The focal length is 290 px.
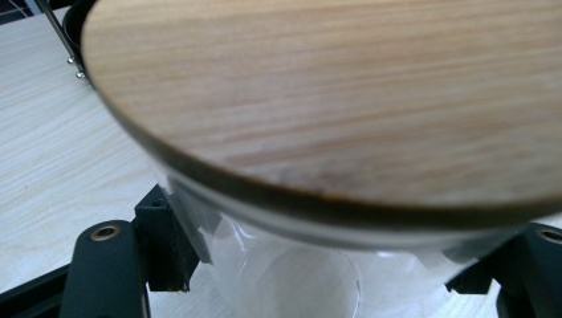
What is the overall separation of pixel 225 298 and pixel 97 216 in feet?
0.33

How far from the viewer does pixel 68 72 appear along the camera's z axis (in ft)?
0.96

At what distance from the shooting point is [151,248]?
74mm

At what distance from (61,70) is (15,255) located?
0.685 ft

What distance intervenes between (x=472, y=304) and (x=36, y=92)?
0.38 meters

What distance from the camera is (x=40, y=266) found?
15.8 cm

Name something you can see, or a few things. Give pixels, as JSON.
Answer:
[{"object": "glass jar", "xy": [292, 278]}]

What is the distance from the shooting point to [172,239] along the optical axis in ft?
0.24

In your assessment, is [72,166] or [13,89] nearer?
[72,166]

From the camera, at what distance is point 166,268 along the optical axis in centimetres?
7.5

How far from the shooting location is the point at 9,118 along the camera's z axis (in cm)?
24.3

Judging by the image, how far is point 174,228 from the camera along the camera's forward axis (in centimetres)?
7.4

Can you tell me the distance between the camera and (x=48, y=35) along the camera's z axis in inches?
13.76

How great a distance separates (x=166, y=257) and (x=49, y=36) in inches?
16.08

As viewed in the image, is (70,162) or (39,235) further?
(70,162)

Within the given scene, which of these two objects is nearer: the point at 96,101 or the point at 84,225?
the point at 84,225

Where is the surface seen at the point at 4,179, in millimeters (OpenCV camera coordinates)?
(-193, 14, 199)

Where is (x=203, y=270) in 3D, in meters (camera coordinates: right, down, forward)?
(-0.042, 0.060, 0.154)
